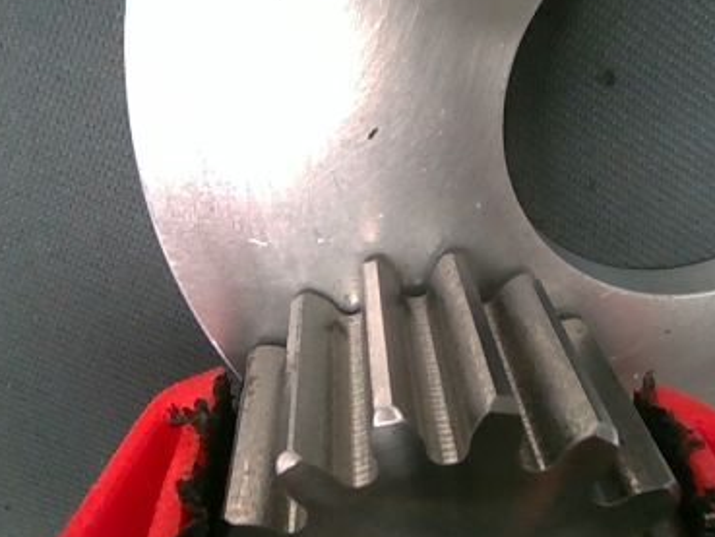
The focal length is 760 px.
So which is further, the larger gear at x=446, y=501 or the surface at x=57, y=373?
The surface at x=57, y=373
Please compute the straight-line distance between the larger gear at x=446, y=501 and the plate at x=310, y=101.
4.6 cm
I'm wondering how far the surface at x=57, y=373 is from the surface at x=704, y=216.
9.4 cm
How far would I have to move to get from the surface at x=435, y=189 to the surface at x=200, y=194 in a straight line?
2.9 cm
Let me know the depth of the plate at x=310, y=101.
8.6 cm
